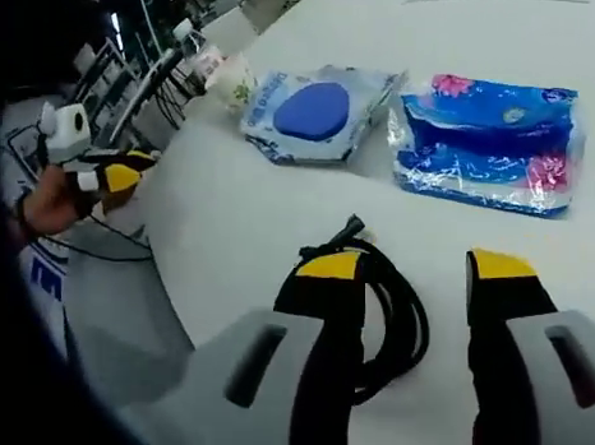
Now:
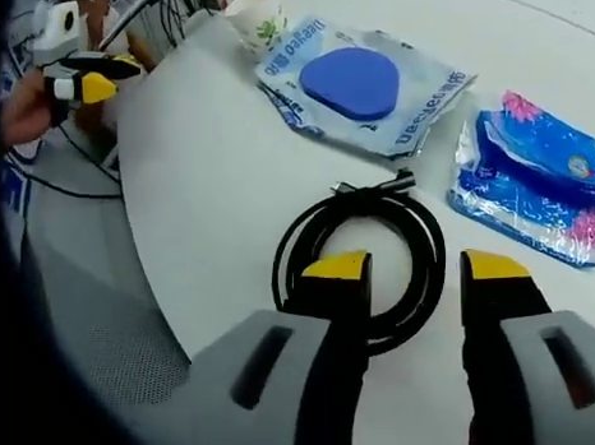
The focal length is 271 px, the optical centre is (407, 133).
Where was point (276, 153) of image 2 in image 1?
[263, 185]
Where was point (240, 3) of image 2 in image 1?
[214, 75]
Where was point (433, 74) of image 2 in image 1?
[375, 83]
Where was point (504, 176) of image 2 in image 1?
[442, 147]
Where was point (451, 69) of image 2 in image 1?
[389, 74]
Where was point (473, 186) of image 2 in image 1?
[415, 164]
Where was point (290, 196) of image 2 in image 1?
[276, 215]
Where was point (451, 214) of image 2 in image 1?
[403, 195]
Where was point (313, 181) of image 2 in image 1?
[291, 198]
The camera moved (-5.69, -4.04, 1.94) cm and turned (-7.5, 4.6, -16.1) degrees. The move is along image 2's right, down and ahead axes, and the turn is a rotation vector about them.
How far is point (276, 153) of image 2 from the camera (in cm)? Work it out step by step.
Same point in image 1: (263, 185)
Lens distortion: too large to triangulate
Depth by eye ≈ 21.6 cm
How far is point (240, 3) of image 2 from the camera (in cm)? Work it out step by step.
Same point in image 1: (214, 75)
Lens distortion: too large to triangulate
Depth by eye ≈ 25.0 cm
